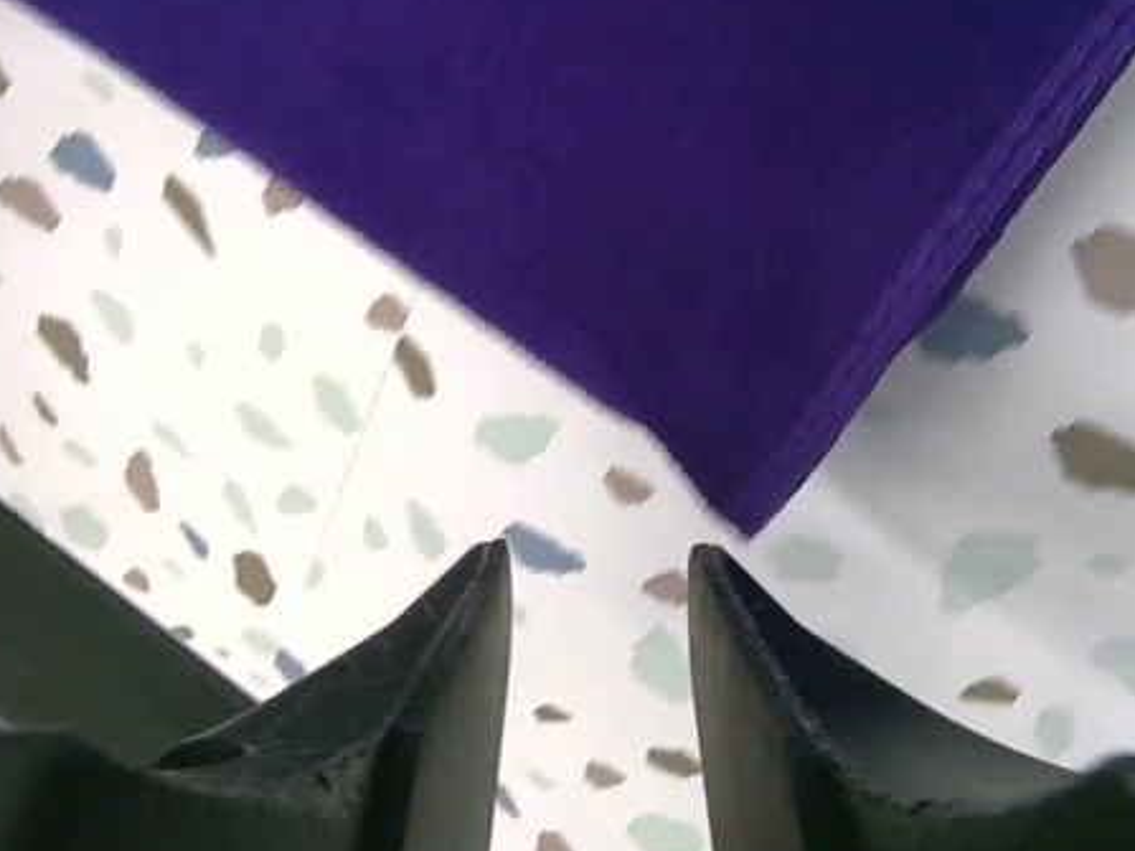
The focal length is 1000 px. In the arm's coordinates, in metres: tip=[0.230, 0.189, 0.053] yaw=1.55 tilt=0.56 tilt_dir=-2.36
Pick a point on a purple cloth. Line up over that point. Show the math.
Purple cloth: pixel (696, 100)
Spot straight below the gripper: (672, 473)
Error right in the picture ≈ 0.001 m
Error up in the picture ≈ 0.062 m
Picture right, in the arm's axes = (cos(yaw), sin(yaw)) = (cos(1.55), sin(1.55)) = (0.021, 1.000)
Picture up, in the arm's axes = (-sin(yaw), cos(yaw)) = (-1.000, 0.021)
Move = error right × picture right + error up × picture up = 0.001 × (0.021, 1.000) + 0.062 × (-1.000, 0.021) = (-0.062, 0.002) m
New position = tip + move = (0.230, 0.189) + (-0.062, 0.002) = (0.168, 0.191) m
Length of the move = √((-0.062)² + 0.002²) = 0.062 m
Lined up before moving (within 0.02 m)? 0.062 ≥ 0.02, so no
